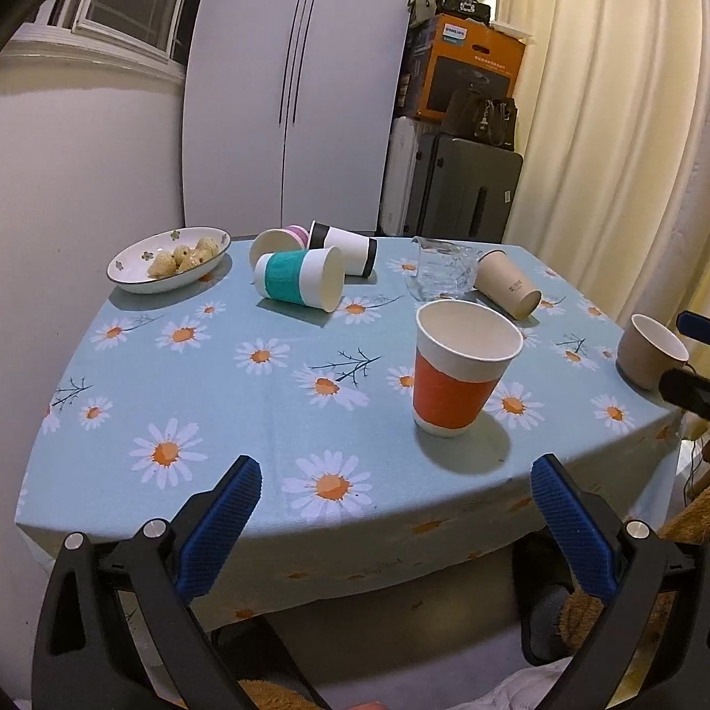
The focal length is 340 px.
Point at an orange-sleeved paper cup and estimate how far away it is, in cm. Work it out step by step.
Location: (467, 343)
Endpoints: (465, 430), (470, 302)
Size in the image = sqrt((470 - 465)^2 + (430 - 302)^2) = 128 px
True size: about 10.0 cm
Depth = focal length * true size / size in the image = 340 * 10.0 / 128 = 26.6 cm
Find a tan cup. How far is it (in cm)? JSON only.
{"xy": [501, 279], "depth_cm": 42.3}
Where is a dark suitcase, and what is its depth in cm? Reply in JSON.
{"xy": [465, 183], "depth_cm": 115.6}
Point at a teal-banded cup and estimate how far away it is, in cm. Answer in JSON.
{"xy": [309, 279], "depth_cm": 33.6}
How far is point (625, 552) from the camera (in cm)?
6.0
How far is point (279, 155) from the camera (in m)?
1.28
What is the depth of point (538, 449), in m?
0.27
